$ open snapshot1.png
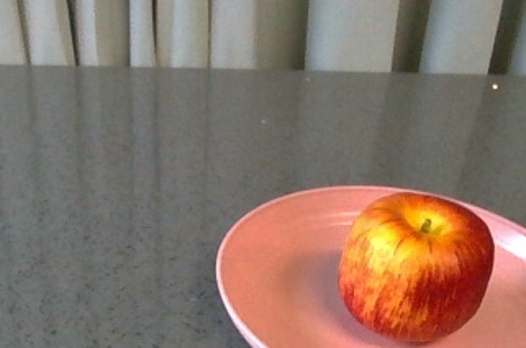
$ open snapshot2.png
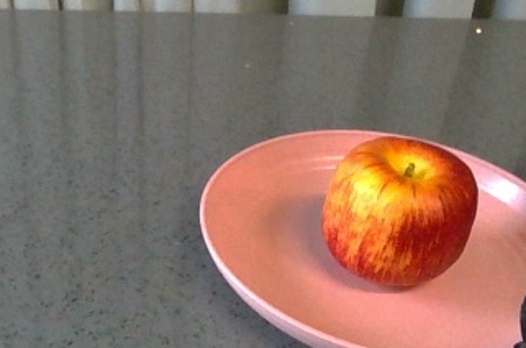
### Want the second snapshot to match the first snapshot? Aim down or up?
Up.

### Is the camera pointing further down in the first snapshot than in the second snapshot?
No.

